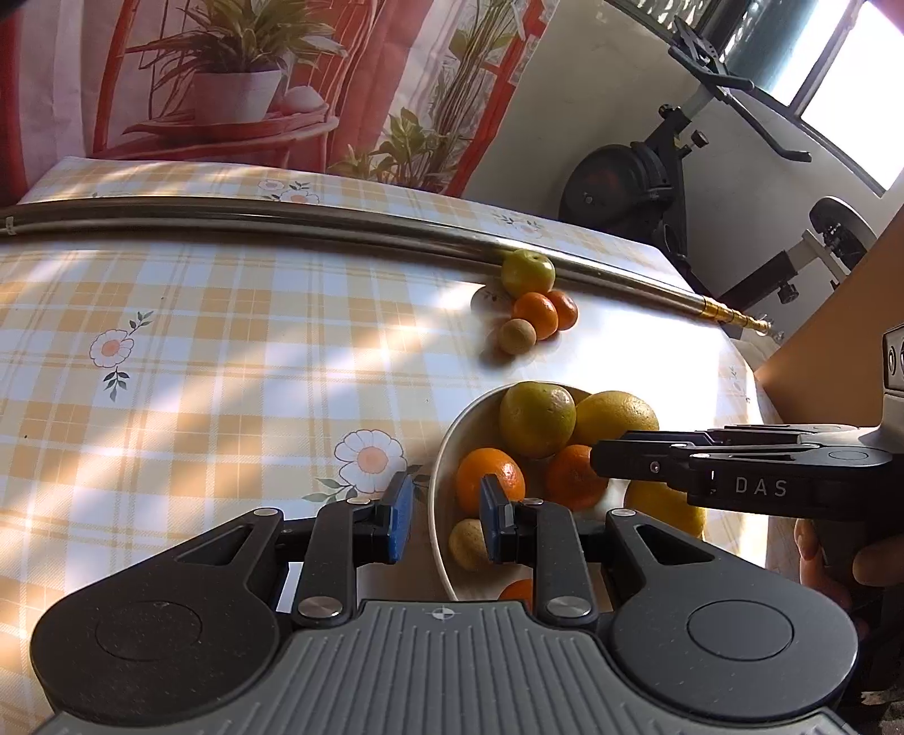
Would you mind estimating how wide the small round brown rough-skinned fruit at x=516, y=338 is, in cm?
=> 2.9 cm.
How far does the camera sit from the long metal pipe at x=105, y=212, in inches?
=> 9.3 in.
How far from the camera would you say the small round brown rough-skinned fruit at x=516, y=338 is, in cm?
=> 30.7 cm.
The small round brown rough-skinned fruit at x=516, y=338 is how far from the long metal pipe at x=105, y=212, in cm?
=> 34.8 cm.
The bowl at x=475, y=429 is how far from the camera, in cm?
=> 23.8 cm.
